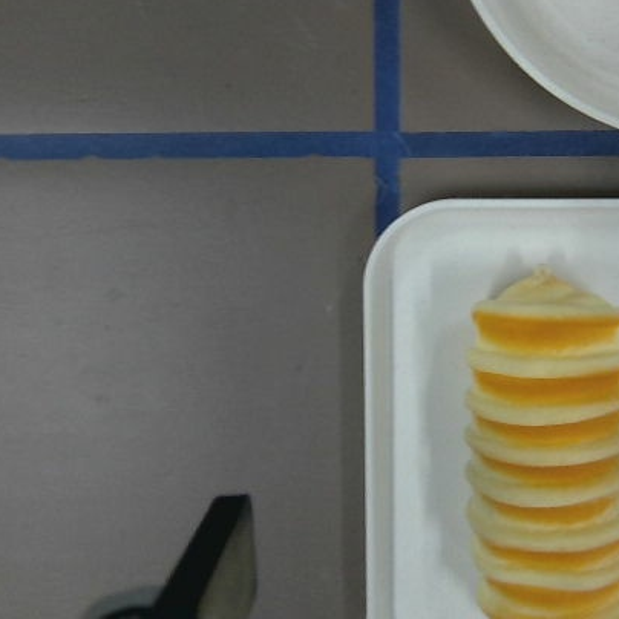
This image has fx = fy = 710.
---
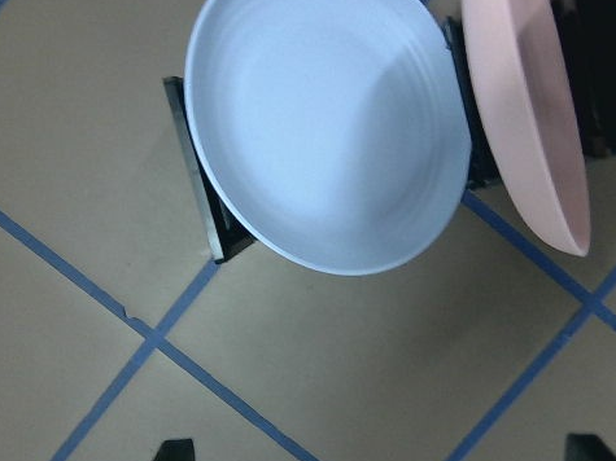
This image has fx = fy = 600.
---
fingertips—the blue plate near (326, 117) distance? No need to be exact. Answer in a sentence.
Distance from the claw tips to the blue plate near (326, 117) is estimated at 27 cm.
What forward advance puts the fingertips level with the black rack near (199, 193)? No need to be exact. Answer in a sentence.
The forward offset of the black rack near (199, 193) from the gripper's fingertips along the tool axis is 22 cm.
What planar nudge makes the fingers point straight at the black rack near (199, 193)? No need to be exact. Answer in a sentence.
Aiming the tool tip at the black rack near (199, 193) without moving forward requires 10 cm left and 6 cm up.
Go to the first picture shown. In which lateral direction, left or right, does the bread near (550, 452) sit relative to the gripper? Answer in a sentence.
For alignment with the bread near (550, 452), the direction of travel is right.
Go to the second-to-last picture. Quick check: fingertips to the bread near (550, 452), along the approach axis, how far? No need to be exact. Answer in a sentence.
The bread near (550, 452) lies ahead of the gripper tips, along the gripper axis, by 9 cm.
